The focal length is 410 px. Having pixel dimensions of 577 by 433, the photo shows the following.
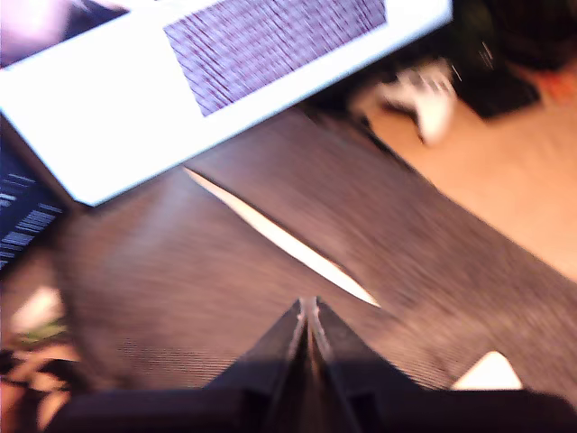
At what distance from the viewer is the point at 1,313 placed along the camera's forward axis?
1.412 ft

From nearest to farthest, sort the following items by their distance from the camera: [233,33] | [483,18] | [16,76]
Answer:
[16,76] → [233,33] → [483,18]

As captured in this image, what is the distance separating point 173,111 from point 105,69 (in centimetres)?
7.5

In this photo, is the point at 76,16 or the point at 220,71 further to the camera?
the point at 220,71

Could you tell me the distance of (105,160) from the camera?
1.404 ft

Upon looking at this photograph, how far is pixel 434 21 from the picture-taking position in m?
0.551

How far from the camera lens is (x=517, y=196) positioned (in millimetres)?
477

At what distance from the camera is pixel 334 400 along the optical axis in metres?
0.090

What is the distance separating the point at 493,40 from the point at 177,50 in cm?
48.5

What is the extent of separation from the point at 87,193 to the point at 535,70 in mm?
646

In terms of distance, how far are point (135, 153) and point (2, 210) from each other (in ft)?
0.436

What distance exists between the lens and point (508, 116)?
0.569m

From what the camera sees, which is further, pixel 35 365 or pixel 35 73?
pixel 35 365

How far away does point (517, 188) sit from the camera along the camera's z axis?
19.04 inches

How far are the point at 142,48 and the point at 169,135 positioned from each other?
9.2 cm

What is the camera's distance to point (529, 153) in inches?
20.34

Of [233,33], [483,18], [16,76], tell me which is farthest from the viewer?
[483,18]

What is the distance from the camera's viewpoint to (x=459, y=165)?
0.529 meters

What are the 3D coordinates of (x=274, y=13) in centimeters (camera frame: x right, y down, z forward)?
(-2.2, -22.2, 43.9)

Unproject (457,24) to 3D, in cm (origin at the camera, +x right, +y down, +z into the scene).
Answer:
(24.9, -30.0, 62.6)

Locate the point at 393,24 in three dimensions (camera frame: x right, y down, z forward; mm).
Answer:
(125, -249, 520)

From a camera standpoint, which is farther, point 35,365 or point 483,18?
point 483,18

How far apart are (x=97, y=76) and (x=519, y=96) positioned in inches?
20.82
